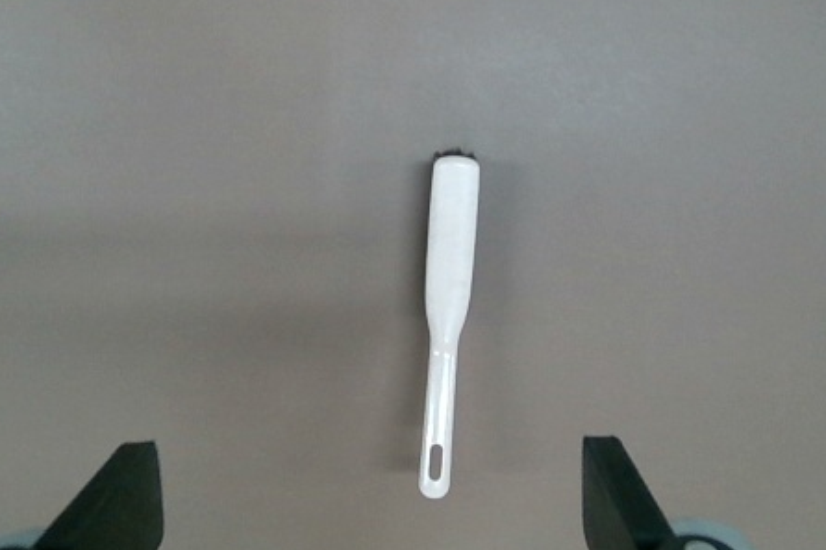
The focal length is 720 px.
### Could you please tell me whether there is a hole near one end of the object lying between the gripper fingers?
Yes, there is an elongated hole near the end of its handle.

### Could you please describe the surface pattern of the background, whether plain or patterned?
The background is a plain grey-brown surface with only soft shadows across it.

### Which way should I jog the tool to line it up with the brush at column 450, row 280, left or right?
Right

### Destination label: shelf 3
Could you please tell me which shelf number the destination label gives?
The destination label gives shelf 3.

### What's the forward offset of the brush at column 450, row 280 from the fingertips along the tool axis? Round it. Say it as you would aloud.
Forty-three centimetres

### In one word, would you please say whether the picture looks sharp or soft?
Soft

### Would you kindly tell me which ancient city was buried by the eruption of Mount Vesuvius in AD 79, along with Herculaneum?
Pompeii

